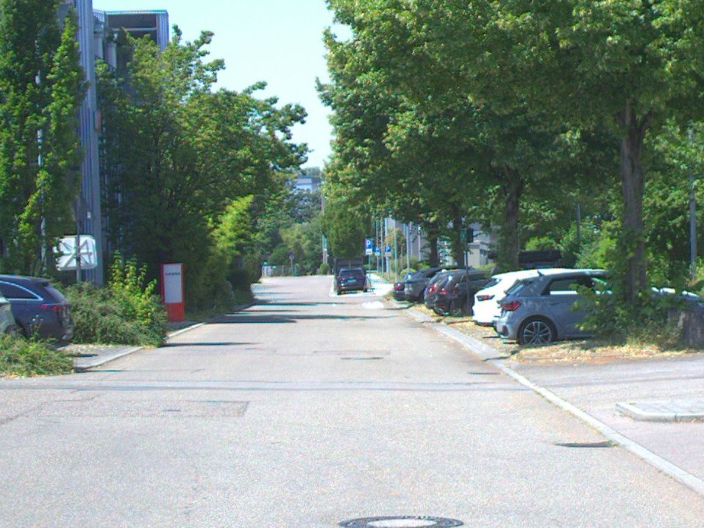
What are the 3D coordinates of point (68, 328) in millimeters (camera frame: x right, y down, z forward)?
(-5118, 1157, 45636)

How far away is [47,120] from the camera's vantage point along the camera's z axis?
53391 mm

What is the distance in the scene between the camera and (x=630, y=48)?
38.6m

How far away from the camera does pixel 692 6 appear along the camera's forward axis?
38704mm

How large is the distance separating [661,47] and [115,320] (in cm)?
1703

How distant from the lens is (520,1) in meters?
40.8

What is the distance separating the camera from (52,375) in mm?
38033

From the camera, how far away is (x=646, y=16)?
3853 cm

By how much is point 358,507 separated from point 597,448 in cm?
612

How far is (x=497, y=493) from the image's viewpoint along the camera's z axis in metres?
18.5

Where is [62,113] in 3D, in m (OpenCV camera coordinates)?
(-6.10, -3.16, 53.66)

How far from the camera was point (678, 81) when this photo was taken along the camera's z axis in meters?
39.8

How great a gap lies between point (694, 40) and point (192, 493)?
22.4 m

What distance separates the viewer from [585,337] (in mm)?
45485

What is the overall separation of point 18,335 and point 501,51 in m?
8.91

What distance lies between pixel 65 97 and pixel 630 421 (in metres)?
29.1

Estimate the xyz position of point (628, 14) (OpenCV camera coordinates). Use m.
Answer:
(4.23, -3.79, 38.51)

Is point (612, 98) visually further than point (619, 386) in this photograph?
Yes

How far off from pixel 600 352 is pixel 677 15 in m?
5.60
